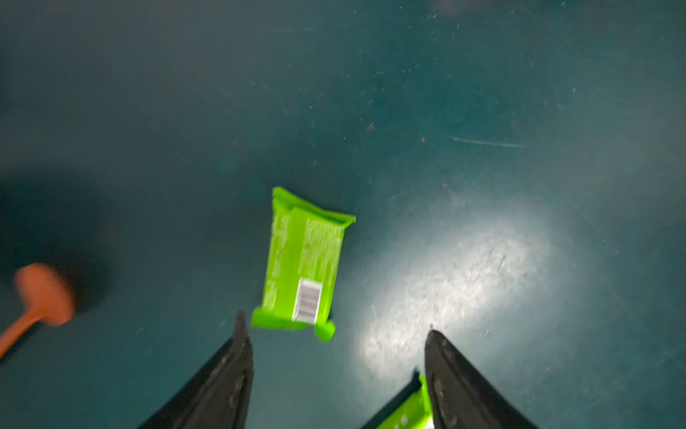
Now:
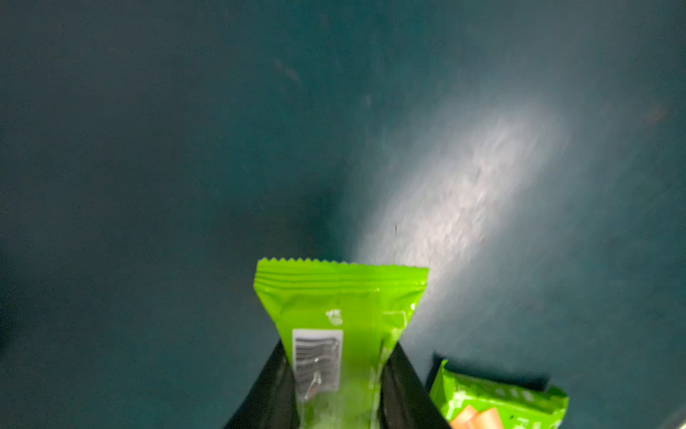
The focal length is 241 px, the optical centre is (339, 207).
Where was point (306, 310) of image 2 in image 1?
moved
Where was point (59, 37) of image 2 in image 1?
[310, 113]
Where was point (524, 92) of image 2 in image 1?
[618, 278]
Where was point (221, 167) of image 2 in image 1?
[379, 240]
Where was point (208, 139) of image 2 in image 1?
[379, 218]
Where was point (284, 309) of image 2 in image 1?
moved
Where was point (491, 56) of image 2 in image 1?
[602, 245]
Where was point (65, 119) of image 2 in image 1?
[283, 163]
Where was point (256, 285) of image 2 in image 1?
moved
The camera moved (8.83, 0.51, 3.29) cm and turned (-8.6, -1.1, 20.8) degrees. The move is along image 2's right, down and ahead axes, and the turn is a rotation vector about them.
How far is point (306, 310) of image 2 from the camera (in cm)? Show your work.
In image 1: it moved, so can't triangulate
Estimated depth ~ 6.9 cm
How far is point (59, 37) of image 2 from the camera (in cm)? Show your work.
In image 1: (310, 113)
Lens distortion: small, but non-square pixels can throw off triangulation
Estimated depth ~ 10.8 cm
